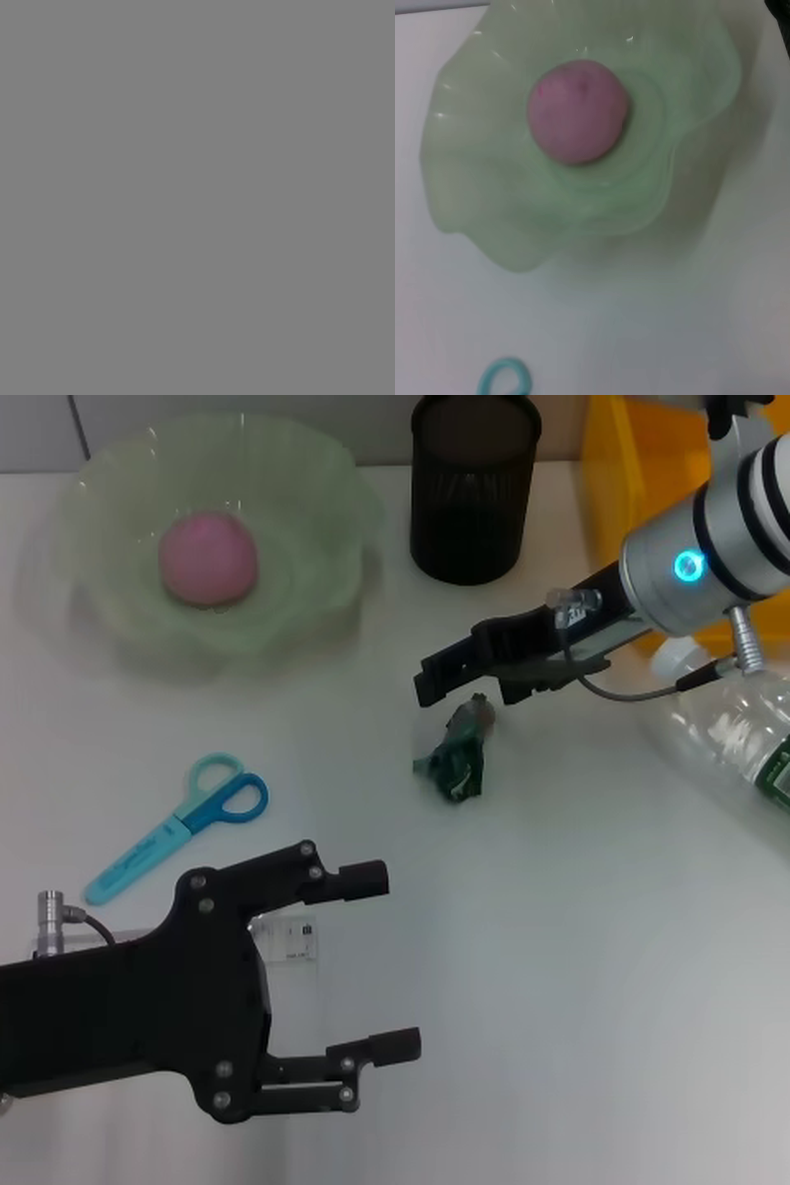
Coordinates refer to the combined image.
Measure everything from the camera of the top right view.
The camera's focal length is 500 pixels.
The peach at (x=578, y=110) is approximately 65 millimeters in width.
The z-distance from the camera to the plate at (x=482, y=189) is 319 millimeters.
